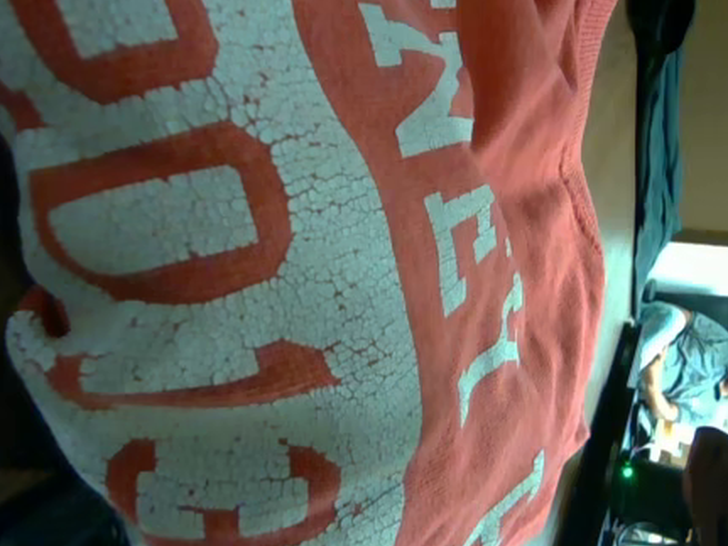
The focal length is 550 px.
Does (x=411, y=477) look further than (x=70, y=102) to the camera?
Yes

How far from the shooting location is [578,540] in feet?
1.440

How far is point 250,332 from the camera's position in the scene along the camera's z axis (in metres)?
0.071

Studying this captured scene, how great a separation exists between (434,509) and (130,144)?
2.89 inches

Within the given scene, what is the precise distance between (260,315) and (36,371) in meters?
0.027

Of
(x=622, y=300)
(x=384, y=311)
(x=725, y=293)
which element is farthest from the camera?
(x=725, y=293)

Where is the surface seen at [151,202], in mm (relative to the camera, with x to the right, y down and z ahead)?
(-24, -8, 64)

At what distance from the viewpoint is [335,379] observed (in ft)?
0.251

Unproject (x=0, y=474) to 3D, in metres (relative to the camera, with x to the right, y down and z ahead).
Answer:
(-0.052, 0.029, 0.085)

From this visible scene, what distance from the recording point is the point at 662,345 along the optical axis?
247.8cm

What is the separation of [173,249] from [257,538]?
0.039m

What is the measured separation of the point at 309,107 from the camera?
73mm

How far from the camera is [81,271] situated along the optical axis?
6.6cm

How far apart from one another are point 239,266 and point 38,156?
0.080 ft

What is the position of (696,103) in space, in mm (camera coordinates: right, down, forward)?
(467, -238, 717)

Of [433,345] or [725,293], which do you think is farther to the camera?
[725,293]

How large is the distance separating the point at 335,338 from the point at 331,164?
0.94 inches

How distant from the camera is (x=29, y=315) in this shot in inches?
2.81

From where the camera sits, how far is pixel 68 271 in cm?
6.7

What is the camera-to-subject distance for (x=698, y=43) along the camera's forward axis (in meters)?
0.663

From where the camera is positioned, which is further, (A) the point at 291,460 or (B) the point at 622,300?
(B) the point at 622,300

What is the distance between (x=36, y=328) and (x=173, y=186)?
2.5 centimetres

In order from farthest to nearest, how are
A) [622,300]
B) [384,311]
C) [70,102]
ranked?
1. [622,300]
2. [384,311]
3. [70,102]
